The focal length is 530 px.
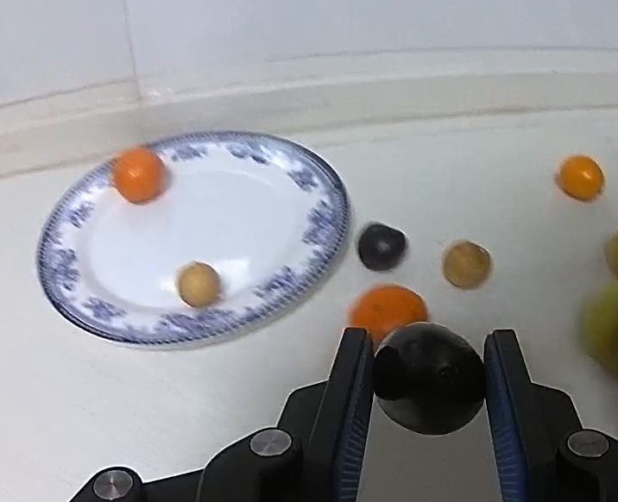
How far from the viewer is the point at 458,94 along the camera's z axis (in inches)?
18.20

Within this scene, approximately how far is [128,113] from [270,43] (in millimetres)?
136

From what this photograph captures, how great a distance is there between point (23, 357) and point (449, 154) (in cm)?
35.5

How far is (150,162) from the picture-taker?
0.38 metres

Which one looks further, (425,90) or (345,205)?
(425,90)

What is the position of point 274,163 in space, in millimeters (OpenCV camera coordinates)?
(-28, -67, 409)

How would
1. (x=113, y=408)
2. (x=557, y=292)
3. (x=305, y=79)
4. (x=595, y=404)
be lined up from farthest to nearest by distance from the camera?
(x=305, y=79)
(x=557, y=292)
(x=113, y=408)
(x=595, y=404)

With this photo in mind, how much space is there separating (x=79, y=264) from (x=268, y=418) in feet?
0.56

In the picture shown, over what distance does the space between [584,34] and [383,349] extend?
0.48m

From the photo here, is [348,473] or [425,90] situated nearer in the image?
[348,473]

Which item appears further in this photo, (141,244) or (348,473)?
(141,244)

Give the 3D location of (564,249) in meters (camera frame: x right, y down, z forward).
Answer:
(0.172, 0.001, 0.330)

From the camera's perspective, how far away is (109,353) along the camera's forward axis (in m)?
0.29

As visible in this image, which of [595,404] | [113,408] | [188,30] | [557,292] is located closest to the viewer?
[595,404]

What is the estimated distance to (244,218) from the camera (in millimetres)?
369

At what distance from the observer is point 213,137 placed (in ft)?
1.43

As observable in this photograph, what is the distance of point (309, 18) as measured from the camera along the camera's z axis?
16.32 inches

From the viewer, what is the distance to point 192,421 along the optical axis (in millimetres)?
255

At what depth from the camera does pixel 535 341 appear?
0.905 feet

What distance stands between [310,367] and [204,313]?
0.221 feet

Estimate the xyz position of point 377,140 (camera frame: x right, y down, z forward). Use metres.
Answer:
(0.058, -0.095, 0.448)

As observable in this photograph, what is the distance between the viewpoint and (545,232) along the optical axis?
345mm

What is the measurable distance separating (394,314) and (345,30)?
0.28m
